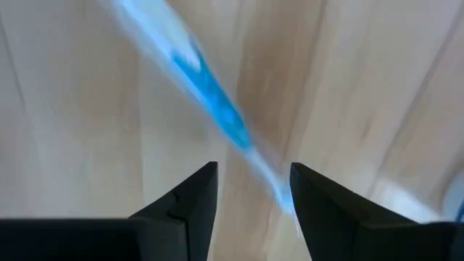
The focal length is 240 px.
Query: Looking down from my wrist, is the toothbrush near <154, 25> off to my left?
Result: Yes
